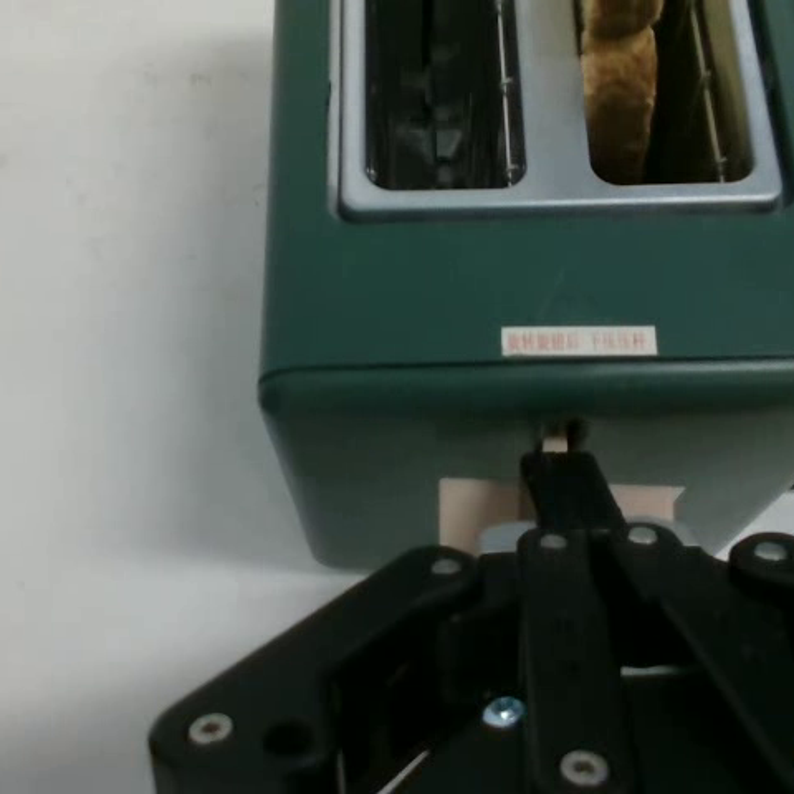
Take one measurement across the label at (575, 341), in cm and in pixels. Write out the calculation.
Physical size: about 3.0 cm
Edges: (502, 341), (655, 341)
Apparent size = 655 - 502 = 153 px
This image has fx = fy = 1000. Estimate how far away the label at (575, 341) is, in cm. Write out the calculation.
Distance = focal length * physical size / apparent size = 1000 * 3.0 / 153 = 19.6 cm
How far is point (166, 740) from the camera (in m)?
0.108
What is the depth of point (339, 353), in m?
0.196
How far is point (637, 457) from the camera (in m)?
0.222
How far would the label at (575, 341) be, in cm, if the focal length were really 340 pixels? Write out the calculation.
Distance = focal length * physical size / apparent size = 340 * 3.0 / 153 = 6.7 cm
